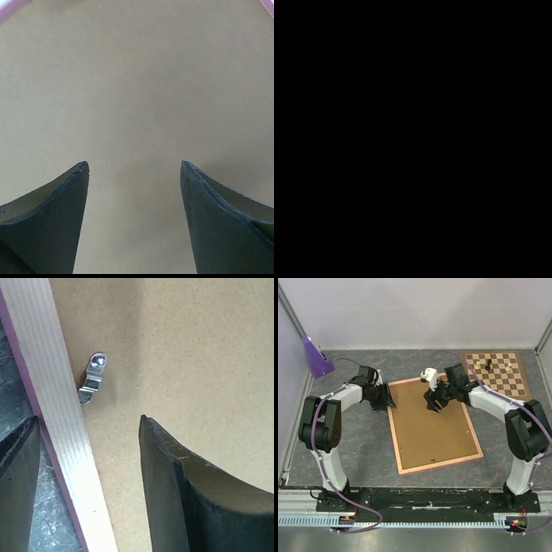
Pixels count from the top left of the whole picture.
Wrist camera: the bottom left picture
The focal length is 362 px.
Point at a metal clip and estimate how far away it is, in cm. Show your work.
Location: (92, 378)
Endpoints: (83, 403), (101, 353)
Apparent size = √((101 − 83)² + (403 − 353)²) = 53 px
Real size ≈ 2.4 cm
Distance = focal length × real size ÷ apparent size = 362 × 2.4 ÷ 53 = 16.4 cm
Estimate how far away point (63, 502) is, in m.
0.188
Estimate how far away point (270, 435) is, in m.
0.244
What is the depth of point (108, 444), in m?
0.179
